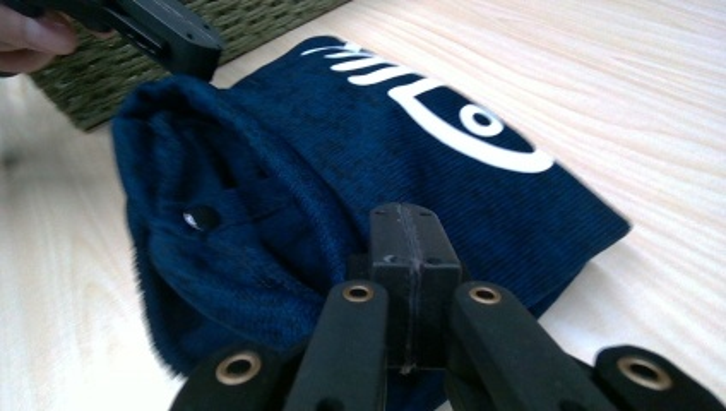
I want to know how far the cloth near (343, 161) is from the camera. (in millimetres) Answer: The cloth near (343, 161) appears at a camera distance of 147 mm.
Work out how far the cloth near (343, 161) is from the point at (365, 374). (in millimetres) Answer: The distance of the cloth near (343, 161) from the point at (365, 374) is about 105 mm.
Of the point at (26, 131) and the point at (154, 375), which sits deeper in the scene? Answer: Of the pair the point at (26, 131) and the point at (154, 375), the one farther out is the point at (26, 131).
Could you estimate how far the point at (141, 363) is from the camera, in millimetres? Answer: The point at (141, 363) has a depth from the camera of 172 mm.
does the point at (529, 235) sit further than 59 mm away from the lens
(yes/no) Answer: yes
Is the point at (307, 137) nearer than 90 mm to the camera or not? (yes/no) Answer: no
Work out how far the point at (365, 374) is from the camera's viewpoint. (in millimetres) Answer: From where the picture was taken, the point at (365, 374) is about 51 mm away.
